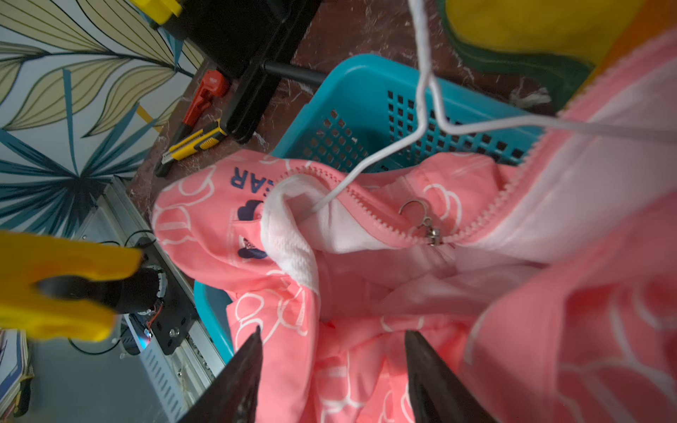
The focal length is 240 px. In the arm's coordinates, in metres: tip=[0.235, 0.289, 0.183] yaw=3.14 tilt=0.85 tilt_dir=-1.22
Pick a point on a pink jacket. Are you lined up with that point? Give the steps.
Pink jacket: at (403, 293)
Going straight down, the gripper lands at: (362, 328)
Error right in the image: about 0.020 m
Error up in the image: about 0.017 m
Image right, in the arm's axes = (cos(yaw), sin(yaw)) = (cos(3.14), sin(3.14)) = (-1.000, 0.002)
Image up, in the arm's axes = (-sin(yaw), cos(yaw)) = (-0.002, -1.000)
Move = error right * image right + error up * image up = 0.020 * (-1.000, 0.002) + 0.017 * (-0.002, -1.000) = (-0.020, -0.017) m
New position = tip + move = (0.235, 0.289) + (-0.020, -0.017) = (0.215, 0.272) m
Distance to move = sqrt((-0.020)^2 + (-0.017)^2) = 0.026 m
Lined up (within 0.02 m)? 0.026 >= 0.02, so no
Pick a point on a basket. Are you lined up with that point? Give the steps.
Basket: at (358, 91)
Going straight down, the gripper lands at: (362, 328)
Error right in the image: about -0.006 m
Error up in the image: about 0.186 m
Image right, in the arm's axes = (cos(yaw), sin(yaw)) = (cos(3.14), sin(3.14)) = (-1.000, 0.002)
Image up, in the arm's axes = (-sin(yaw), cos(yaw)) = (-0.002, -1.000)
Move = error right * image right + error up * image up = -0.006 * (-1.000, 0.002) + 0.186 * (-0.002, -1.000) = (0.006, -0.186) m
New position = tip + move = (0.235, 0.289) + (0.006, -0.186) = (0.241, 0.103) m
Distance to move = sqrt(0.006^2 + (-0.186)^2) = 0.186 m
Lined up (within 0.02 m)? 0.186 >= 0.02, so no
